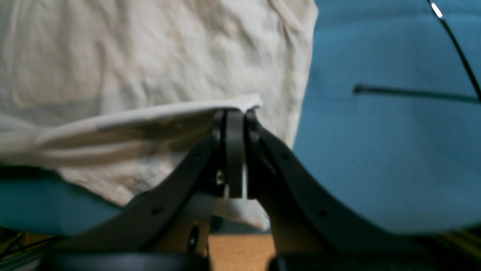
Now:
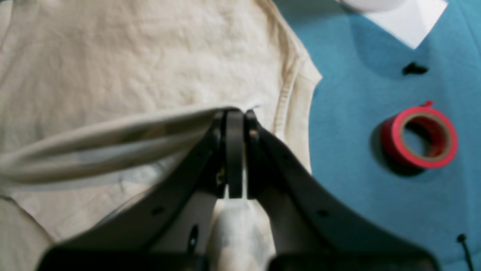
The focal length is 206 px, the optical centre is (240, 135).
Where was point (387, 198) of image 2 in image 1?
out of view
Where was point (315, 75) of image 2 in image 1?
out of view
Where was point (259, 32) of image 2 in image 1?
out of view
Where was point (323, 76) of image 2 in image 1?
out of view
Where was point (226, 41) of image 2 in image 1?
out of view
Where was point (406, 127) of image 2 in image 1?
out of view
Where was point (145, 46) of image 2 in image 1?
out of view
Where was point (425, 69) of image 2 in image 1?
out of view
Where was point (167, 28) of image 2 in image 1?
out of view
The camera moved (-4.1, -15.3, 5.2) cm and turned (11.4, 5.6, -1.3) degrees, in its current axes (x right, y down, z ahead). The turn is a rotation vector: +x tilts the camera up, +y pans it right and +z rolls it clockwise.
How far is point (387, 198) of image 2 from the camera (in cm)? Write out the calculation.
In image 1: out of view, so can't triangulate
Depth ≈ 15.6 cm
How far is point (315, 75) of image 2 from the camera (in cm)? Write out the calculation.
In image 1: out of view, so can't triangulate
Depth ≈ 17.3 cm
